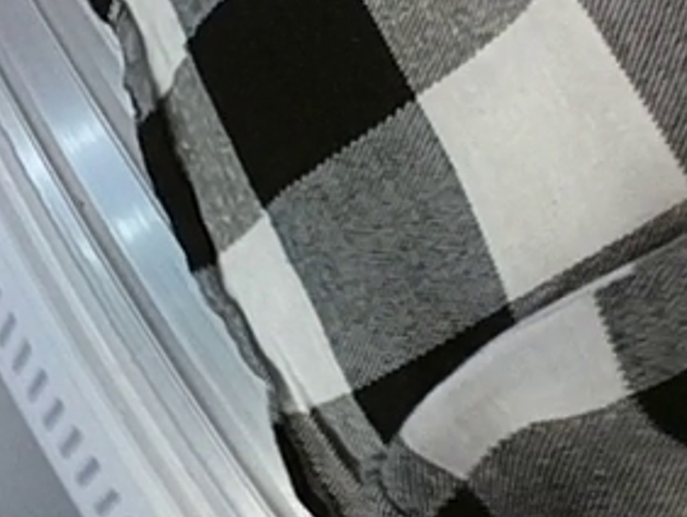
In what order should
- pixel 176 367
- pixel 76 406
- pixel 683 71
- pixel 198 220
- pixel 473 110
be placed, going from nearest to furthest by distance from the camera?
pixel 683 71 < pixel 473 110 < pixel 198 220 < pixel 176 367 < pixel 76 406

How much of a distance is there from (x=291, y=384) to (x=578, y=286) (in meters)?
0.073

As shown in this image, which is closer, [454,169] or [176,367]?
[454,169]

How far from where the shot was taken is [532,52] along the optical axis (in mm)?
134

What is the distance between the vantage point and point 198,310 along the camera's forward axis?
0.206 m

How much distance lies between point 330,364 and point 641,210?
2.86 inches

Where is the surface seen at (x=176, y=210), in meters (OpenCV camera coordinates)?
(-0.040, -0.011, 0.198)

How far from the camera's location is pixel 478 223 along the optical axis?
146mm

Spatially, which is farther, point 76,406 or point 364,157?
point 76,406

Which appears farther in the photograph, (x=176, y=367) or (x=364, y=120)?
(x=176, y=367)

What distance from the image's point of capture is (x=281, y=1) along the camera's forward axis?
0.161 metres

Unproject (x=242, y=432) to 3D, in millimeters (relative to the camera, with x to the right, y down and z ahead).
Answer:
(-25, 43, 204)

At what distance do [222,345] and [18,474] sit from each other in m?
0.125

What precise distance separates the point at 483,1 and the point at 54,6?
5.37 inches

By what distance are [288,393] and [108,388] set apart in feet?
0.242

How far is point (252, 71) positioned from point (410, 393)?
0.237 ft

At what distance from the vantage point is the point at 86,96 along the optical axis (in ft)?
0.713

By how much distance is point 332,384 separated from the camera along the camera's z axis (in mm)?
173

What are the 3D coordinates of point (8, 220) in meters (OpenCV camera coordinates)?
(-0.105, -0.010, 0.249)

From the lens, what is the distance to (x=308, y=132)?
16.4cm

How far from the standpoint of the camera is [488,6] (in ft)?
0.449

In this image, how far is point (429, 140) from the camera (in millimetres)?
148

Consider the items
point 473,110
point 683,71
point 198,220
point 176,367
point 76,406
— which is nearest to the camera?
point 683,71
